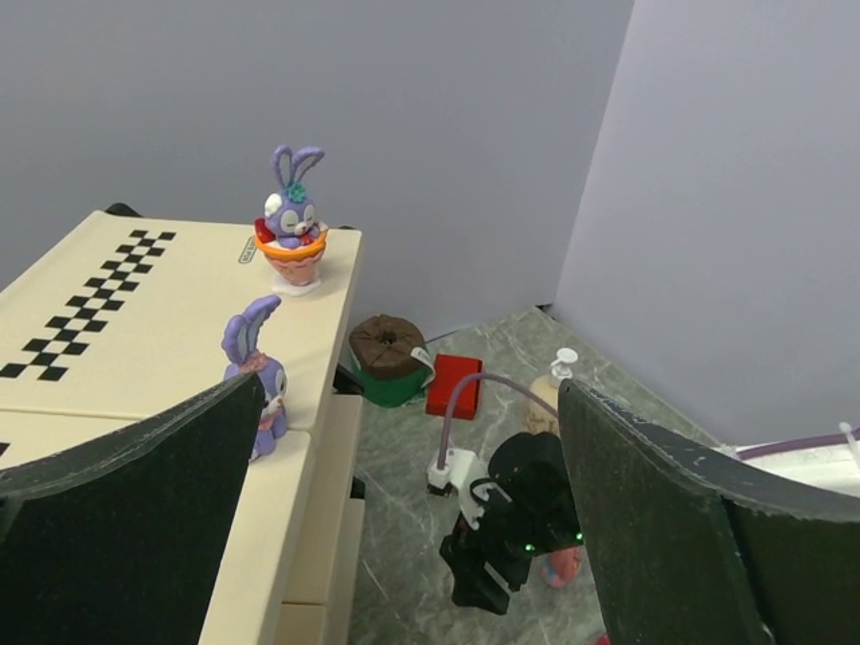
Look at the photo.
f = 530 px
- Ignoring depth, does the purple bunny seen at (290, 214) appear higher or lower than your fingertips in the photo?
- Higher.
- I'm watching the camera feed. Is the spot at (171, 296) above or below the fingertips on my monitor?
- Above.
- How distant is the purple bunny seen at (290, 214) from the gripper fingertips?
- 23.9 centimeters.
